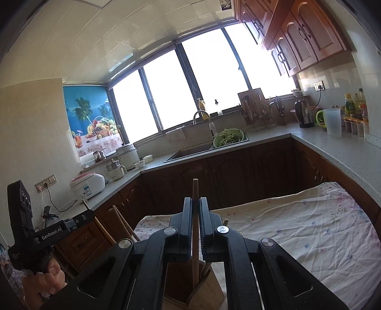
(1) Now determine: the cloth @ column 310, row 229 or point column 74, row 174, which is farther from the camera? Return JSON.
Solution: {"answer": "point column 74, row 174"}
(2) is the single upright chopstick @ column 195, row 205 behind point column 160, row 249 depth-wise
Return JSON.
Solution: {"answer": true}
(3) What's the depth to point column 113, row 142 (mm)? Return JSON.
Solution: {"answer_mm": 2006}
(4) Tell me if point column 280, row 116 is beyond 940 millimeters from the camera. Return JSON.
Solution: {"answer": true}
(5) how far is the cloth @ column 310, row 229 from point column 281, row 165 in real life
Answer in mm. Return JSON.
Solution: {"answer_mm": 888}
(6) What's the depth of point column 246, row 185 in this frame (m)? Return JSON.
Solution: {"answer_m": 1.184}
